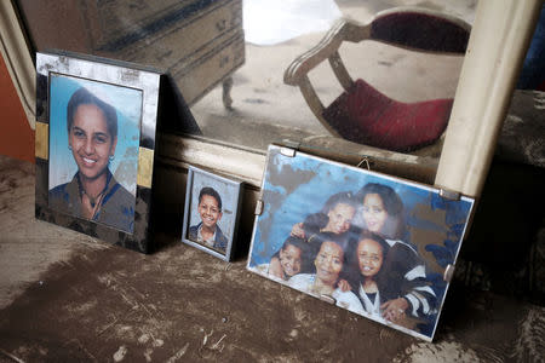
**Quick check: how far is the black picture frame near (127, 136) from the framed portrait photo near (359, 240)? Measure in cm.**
It comes to 35.0 centimeters.

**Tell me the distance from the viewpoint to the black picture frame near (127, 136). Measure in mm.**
822 millimeters or so.

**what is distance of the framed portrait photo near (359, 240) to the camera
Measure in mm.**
It's roughly 745 millimeters from the lens.

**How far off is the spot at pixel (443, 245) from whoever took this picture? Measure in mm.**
That's 714 millimeters.

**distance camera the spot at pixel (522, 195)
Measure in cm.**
Estimated at 76.2 centimeters.

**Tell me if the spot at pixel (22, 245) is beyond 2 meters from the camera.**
no

